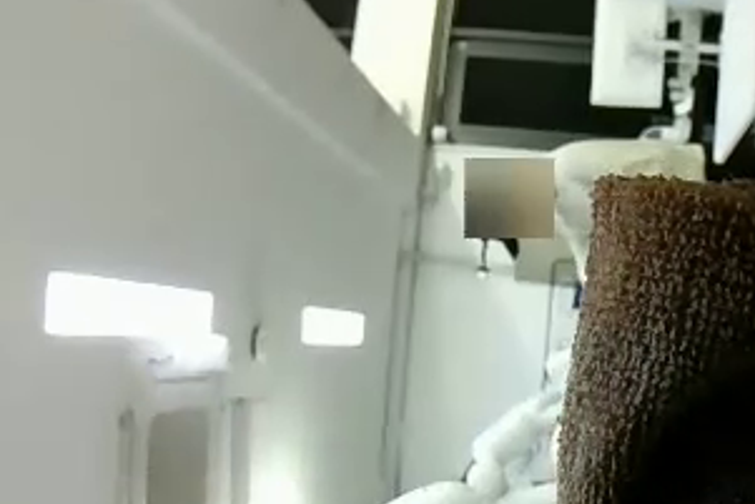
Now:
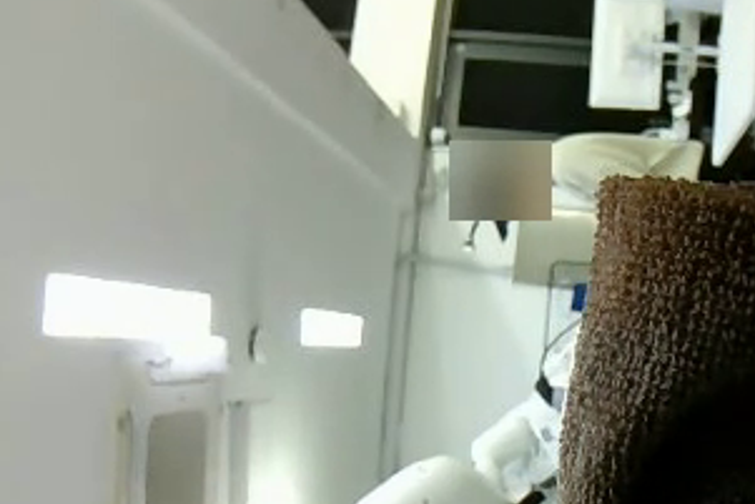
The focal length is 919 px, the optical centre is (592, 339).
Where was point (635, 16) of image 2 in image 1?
[637, 14]
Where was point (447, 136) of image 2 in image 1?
[449, 134]
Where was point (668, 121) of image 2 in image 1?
[670, 119]
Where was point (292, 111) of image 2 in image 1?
[293, 109]
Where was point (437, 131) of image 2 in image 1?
[439, 129]
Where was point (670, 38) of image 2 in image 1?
[672, 36]
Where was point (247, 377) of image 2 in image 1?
[248, 375]
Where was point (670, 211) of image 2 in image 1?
[666, 210]
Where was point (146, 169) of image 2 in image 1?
[147, 167]
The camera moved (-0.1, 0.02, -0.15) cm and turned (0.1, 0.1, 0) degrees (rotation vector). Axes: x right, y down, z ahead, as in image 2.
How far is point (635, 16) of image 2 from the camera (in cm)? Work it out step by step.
Match in image 1: (637, 14)
Lens distortion: too large to triangulate
Depth ≈ 531.7 cm
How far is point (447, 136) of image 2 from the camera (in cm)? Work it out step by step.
Match in image 1: (449, 134)
Lens distortion: small
Without the rotation = (449, 134) rotated by (-0.1, -0.1, 0) degrees = (447, 136)
Parallax in x = 447 - 447 = 0 px, too small to triangulate
Depth ≈ 565.0 cm
